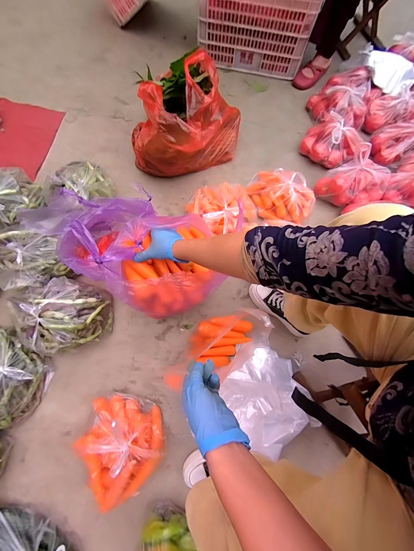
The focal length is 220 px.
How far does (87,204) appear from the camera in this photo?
2.180 feet

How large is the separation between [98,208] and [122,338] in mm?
433

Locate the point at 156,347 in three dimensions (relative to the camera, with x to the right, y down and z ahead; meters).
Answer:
(-0.172, 0.247, 0.758)

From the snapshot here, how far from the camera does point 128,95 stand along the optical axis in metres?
1.04

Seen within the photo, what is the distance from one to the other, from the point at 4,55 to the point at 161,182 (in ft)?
3.43

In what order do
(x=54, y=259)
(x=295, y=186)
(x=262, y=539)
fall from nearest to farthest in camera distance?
(x=262, y=539), (x=54, y=259), (x=295, y=186)

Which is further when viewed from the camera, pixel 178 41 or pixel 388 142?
pixel 178 41

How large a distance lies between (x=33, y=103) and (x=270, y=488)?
5.258 feet

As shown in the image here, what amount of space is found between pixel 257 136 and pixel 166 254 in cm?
85.1

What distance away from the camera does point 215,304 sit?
2.602 feet

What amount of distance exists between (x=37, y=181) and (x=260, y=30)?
113.2 centimetres

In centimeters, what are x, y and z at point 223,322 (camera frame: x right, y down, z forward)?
(5.4, 15.0, 70.6)

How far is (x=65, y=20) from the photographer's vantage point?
1.10 meters

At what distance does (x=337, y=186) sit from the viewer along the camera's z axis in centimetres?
82.5

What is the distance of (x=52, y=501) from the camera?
2.119ft

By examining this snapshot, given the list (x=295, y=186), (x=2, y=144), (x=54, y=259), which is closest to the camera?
(x=54, y=259)

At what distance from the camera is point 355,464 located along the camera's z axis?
36.8 centimetres

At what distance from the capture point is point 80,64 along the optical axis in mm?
1107

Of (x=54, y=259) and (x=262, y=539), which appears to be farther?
(x=54, y=259)

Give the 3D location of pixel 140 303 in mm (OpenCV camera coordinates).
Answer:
(-152, 65, 507)

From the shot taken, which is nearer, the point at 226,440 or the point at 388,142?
the point at 226,440

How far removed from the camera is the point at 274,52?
3.249 ft

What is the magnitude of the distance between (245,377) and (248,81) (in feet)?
4.29
